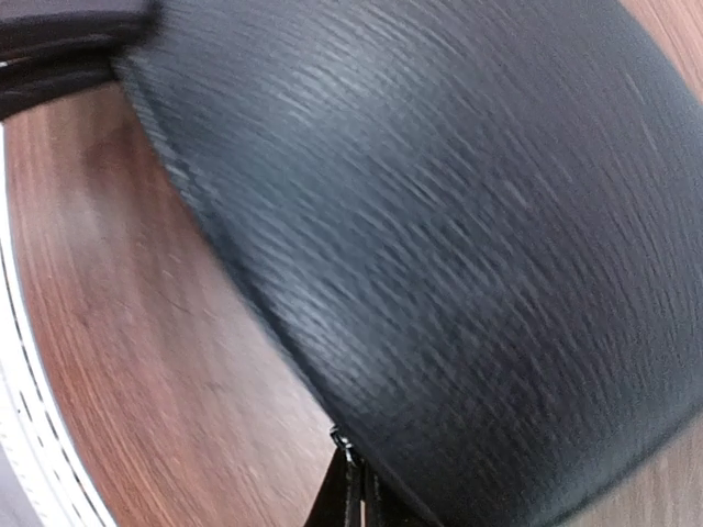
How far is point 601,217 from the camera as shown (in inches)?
2.54

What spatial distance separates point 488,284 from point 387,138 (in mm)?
32

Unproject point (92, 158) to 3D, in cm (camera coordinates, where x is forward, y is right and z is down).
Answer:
(11.7, -10.4, -4.0)

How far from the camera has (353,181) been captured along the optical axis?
66 mm

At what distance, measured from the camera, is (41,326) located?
136 millimetres

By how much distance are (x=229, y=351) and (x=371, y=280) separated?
0.06 meters

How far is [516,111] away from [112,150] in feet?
0.43

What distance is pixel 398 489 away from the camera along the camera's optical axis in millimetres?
69

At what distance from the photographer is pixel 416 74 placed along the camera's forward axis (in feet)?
0.21

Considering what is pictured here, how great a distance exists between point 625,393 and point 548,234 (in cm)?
4.1

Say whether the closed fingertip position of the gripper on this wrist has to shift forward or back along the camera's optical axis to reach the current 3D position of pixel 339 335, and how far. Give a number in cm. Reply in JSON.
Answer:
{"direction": "back", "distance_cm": 2.5}

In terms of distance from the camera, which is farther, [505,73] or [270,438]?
[270,438]

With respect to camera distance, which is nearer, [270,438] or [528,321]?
[528,321]

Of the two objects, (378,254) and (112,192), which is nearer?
(378,254)

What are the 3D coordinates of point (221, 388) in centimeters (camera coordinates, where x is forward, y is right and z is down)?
(10.9, -4.3, 4.0)

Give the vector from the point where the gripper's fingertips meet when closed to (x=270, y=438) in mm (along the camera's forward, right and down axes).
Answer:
(14, -29, 1)

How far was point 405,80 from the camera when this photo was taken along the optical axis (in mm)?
64

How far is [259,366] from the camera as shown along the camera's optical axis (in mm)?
104

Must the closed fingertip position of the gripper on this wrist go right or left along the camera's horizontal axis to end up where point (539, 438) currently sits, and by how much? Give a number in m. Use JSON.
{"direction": "right", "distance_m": 0.036}

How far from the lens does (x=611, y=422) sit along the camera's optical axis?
0.06 m

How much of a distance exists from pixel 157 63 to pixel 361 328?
0.07 m

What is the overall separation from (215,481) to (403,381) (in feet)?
0.32

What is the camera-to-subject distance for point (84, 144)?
0.387 ft

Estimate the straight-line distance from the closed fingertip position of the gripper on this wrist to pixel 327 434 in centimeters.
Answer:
1.4

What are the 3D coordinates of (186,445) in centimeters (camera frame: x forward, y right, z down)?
(11.6, -6.3, 6.8)
